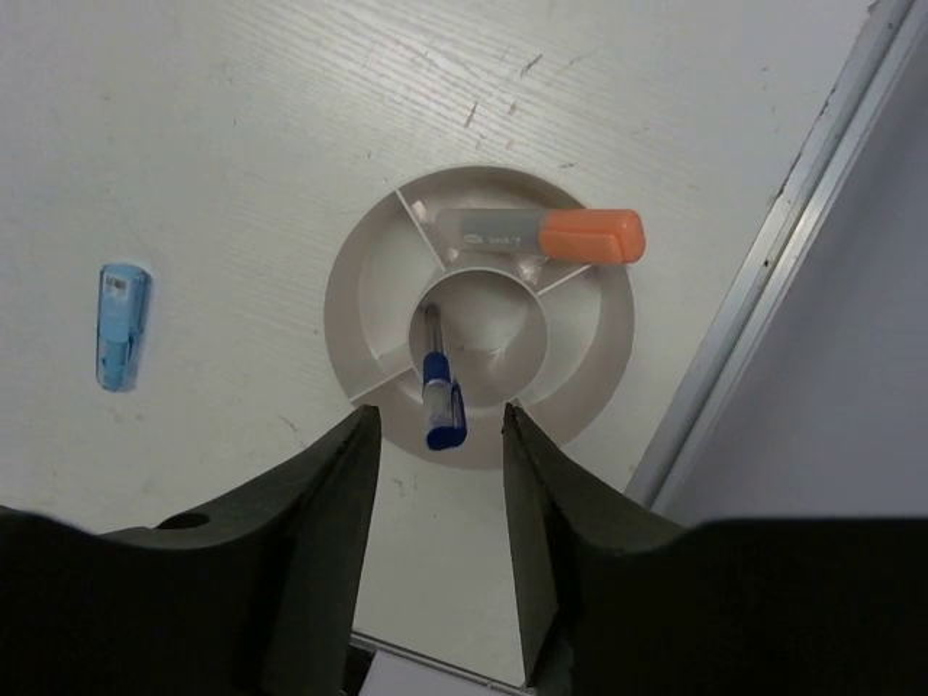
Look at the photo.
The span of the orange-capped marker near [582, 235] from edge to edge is 0.8 in.
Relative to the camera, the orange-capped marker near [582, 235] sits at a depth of 9.5 in.
